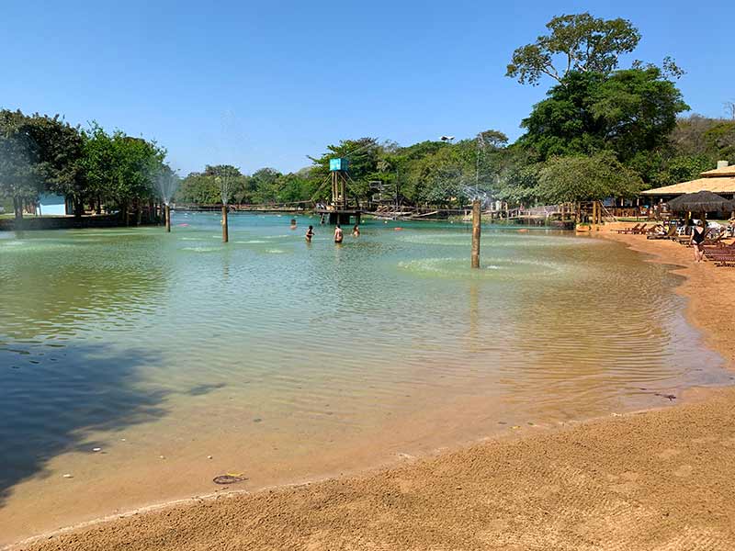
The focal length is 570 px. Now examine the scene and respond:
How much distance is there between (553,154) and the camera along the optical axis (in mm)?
59906

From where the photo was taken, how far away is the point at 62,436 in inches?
217

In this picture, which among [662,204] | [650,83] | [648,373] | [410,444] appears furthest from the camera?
[650,83]

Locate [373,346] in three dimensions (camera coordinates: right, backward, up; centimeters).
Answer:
(10, -925, -115)

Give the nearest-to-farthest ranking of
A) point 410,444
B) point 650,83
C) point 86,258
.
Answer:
point 410,444
point 86,258
point 650,83

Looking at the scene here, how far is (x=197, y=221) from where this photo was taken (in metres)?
77.4

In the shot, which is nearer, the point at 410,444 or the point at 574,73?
the point at 410,444

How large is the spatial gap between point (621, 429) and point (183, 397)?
4798mm

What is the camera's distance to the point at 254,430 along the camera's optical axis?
574 cm

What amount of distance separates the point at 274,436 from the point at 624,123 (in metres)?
63.2

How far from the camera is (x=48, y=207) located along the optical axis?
222 ft

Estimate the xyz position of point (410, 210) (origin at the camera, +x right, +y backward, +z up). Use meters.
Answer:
(5.90, -79.06, 8.94)

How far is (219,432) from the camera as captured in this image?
566cm

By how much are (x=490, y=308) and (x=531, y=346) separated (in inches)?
140

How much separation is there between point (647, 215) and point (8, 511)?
56.1 meters

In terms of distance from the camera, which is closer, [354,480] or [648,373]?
[354,480]

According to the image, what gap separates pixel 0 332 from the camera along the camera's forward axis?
1012 cm

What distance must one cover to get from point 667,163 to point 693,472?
200ft

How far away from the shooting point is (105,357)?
8.52 meters

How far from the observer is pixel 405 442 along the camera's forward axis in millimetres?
5441

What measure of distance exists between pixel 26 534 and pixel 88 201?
6164 cm

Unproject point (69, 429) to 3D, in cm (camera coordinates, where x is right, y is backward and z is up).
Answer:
(-297, -571, -154)

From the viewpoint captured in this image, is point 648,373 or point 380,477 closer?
point 380,477
